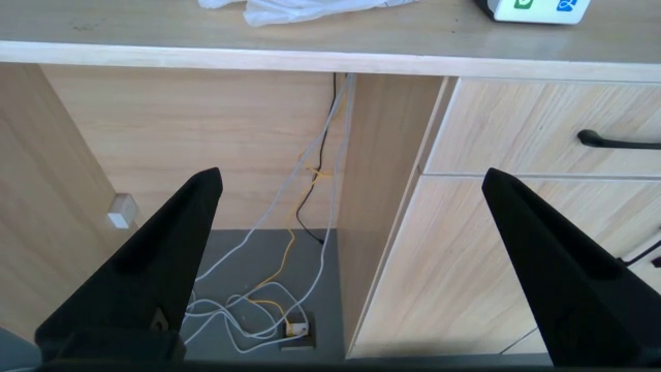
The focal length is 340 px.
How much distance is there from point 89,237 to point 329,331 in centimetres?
74.5

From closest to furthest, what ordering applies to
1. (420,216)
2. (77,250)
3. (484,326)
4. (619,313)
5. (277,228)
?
(619,313) < (420,216) < (484,326) < (77,250) < (277,228)

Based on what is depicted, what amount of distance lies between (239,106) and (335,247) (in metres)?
0.596

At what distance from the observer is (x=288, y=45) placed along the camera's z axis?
28.3 centimetres

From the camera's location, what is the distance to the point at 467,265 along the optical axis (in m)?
0.570

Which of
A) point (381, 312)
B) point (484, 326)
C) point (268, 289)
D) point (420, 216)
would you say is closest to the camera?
point (420, 216)

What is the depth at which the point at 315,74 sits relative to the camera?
82.5cm

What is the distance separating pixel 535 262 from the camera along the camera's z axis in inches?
3.98

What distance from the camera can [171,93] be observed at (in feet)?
2.790

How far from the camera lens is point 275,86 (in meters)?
0.845

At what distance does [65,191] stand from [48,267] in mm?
187

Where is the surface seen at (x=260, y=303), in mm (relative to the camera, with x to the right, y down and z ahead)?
(-225, 345, 1115)

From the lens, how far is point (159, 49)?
0.890 feet

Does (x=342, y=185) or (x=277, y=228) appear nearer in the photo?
(x=342, y=185)

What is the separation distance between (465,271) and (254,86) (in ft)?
2.047

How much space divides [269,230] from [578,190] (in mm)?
1007

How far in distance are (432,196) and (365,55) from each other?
0.212 m

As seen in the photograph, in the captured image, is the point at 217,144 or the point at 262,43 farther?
the point at 217,144

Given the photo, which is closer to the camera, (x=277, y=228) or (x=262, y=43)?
(x=262, y=43)

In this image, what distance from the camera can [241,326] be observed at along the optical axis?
3.522 feet

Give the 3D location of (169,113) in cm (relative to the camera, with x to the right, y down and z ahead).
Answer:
(-41.5, -21.2, 89.3)

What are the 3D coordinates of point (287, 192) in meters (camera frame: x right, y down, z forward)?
(-0.142, -0.008, 1.135)

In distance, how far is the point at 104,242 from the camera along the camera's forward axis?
104.3 cm
